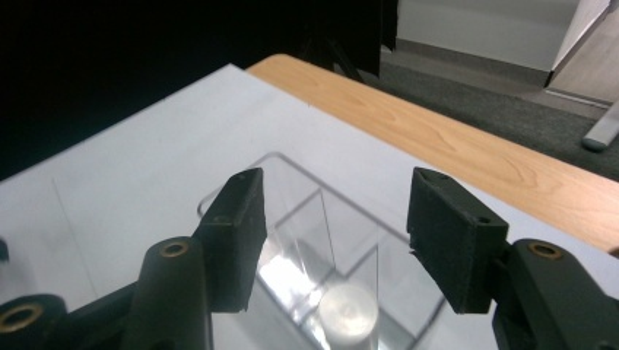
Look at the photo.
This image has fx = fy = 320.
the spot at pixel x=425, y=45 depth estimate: 1.67 meters
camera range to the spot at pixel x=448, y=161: 0.34 meters
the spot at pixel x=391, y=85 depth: 1.63 meters
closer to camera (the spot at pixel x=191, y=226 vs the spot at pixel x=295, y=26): the spot at pixel x=191, y=226
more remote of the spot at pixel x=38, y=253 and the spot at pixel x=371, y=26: the spot at pixel x=371, y=26
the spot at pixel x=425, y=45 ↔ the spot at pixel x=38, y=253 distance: 1.79 meters
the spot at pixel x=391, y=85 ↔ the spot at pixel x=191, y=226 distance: 1.52 meters
